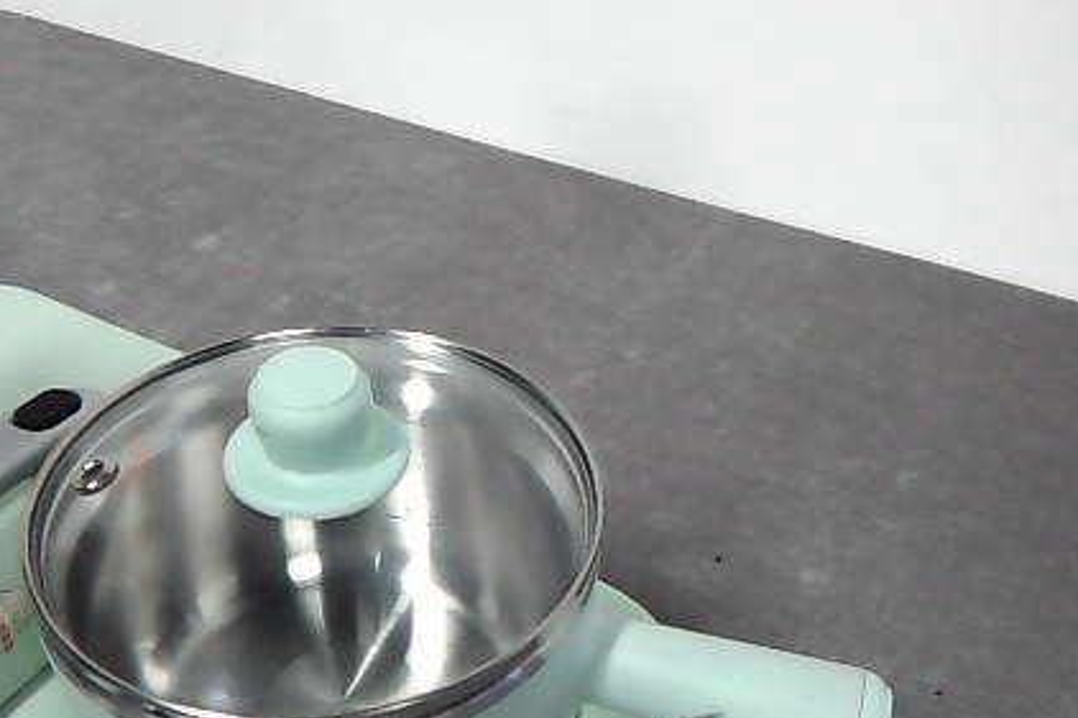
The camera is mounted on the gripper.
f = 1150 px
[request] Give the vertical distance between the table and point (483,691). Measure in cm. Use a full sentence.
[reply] Measured up from the table, point (483,691) is at 14.1 centimetres.
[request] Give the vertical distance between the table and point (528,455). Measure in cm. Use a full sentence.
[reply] Point (528,455) is 13.9 centimetres above the table.
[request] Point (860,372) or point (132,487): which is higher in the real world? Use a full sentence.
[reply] Of point (860,372) and point (132,487), point (132,487) is higher.
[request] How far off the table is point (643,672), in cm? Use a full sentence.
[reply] Measured up from the table, point (643,672) is at 11.6 centimetres.
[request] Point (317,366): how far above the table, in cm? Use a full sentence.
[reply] Relative to the table, the height of point (317,366) is 18.5 centimetres.
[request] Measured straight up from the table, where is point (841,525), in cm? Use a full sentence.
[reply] Measured up from the table, point (841,525) is at 0.0 centimetres.
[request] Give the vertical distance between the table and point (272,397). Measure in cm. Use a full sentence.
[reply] Measured up from the table, point (272,397) is at 18.2 centimetres.
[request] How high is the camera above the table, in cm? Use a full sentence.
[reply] The lens's height over the table is 36.4 centimetres.
